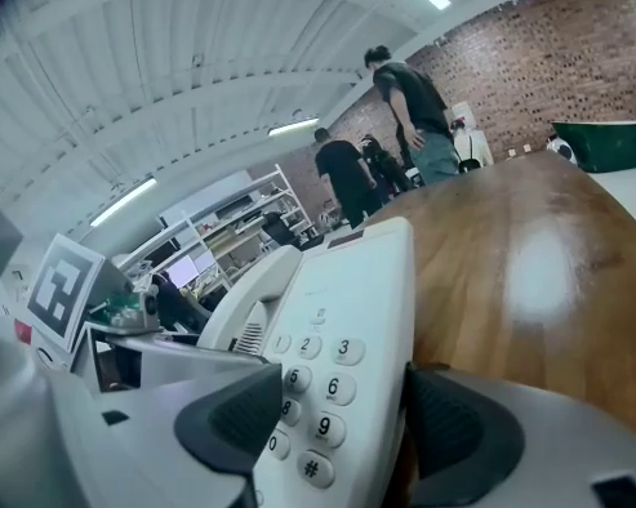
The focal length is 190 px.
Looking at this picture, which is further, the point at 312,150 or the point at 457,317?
the point at 312,150

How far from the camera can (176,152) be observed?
105.74 inches

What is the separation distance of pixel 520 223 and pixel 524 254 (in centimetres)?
7.8

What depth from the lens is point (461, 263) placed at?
0.638 feet

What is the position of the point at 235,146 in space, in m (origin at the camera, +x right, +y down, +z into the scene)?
(-1.637, -2.101, 3.507)

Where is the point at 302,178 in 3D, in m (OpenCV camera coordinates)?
(-0.393, -1.821, 4.606)

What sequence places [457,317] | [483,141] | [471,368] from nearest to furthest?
[471,368] → [457,317] → [483,141]

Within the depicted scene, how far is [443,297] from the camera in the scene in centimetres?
17.0

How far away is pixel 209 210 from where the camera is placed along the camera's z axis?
321.0 cm

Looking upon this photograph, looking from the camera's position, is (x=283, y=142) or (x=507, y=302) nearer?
(x=507, y=302)

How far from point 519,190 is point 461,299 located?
305mm

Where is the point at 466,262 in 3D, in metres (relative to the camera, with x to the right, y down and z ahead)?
(0.173, 0.007, 0.190)

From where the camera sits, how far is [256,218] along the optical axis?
3.53 m

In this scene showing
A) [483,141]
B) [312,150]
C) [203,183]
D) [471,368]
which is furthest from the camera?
[312,150]

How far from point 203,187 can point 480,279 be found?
14.350 feet

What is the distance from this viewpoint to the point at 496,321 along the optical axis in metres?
0.11

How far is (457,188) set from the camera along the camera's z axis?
17.37 inches

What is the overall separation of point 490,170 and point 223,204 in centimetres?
375.1

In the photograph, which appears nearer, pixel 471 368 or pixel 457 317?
pixel 471 368

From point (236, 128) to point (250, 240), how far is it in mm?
2061

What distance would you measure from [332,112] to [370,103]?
98.9cm

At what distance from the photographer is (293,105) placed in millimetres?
3305

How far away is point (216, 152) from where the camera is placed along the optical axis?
10.978 feet
